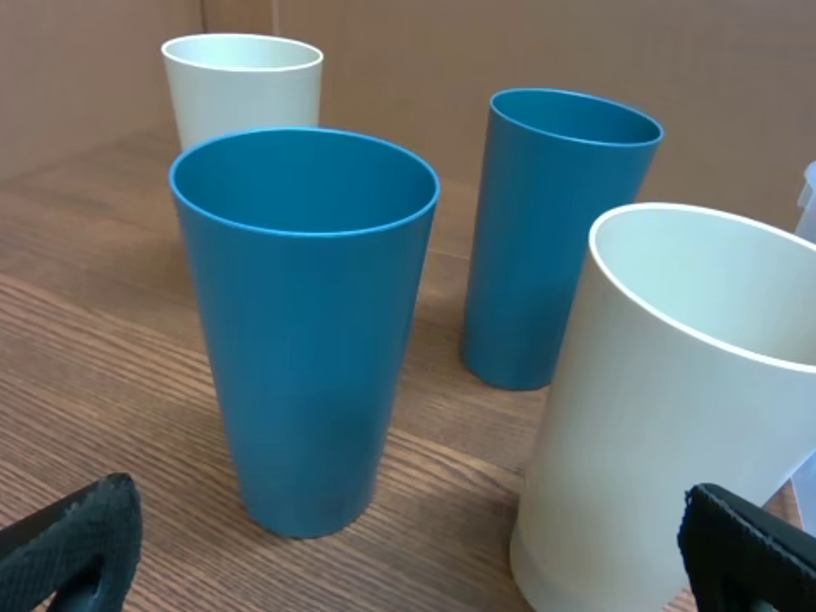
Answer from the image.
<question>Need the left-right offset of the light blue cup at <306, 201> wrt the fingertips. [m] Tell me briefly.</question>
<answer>Roughly 0.047 m to the left.</answer>
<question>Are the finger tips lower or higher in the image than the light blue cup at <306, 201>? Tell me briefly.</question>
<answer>The finger tips are lower in the image.</answer>
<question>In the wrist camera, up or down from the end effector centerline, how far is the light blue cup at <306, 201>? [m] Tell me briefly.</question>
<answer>That's 0.009 m up, gripper frame.</answer>
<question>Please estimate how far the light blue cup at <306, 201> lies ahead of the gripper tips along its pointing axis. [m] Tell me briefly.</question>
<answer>The light blue cup at <306, 201> is 0.163 m ahead.</answer>
